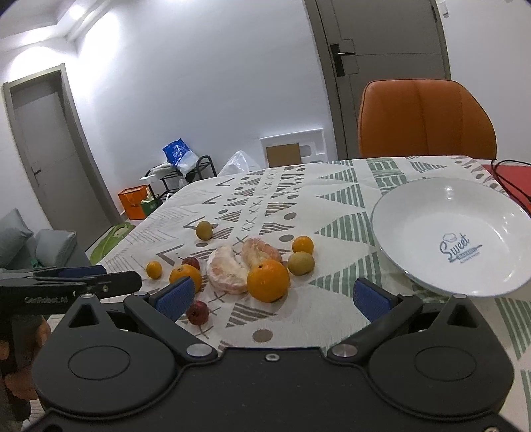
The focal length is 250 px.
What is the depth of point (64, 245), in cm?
112.0
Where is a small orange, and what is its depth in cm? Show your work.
Location: (268, 279)
Edge pixels: (249, 293), (286, 269)
Apparent size = √((286 - 249)² + (293 - 269)²) = 44 px
Physical size ≈ 4.3 cm
Distance from the camera = focal length × physical size / apparent size = 250 × 4.3 / 44 = 24.4 cm
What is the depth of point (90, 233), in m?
2.200
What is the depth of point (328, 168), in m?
0.481
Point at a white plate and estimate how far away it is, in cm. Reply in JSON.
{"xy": [456, 236], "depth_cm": 23.0}
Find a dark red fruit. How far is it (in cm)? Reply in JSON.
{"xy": [198, 311], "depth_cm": 22.3}
